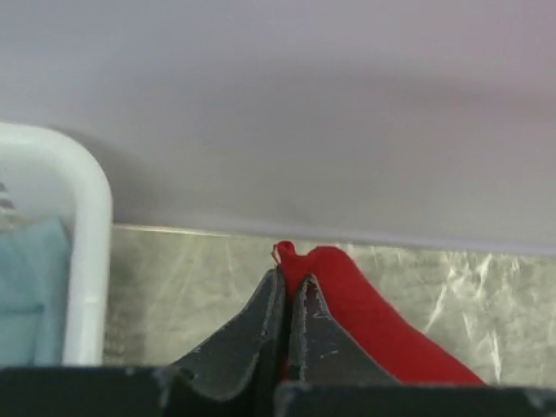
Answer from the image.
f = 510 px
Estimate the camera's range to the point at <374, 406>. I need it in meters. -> 0.031 m
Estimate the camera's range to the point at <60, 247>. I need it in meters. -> 0.237 m
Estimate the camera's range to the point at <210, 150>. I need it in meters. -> 0.251 m
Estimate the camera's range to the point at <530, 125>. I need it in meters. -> 0.222 m
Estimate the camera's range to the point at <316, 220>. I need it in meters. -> 0.328 m
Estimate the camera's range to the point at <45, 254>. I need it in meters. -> 0.236 m
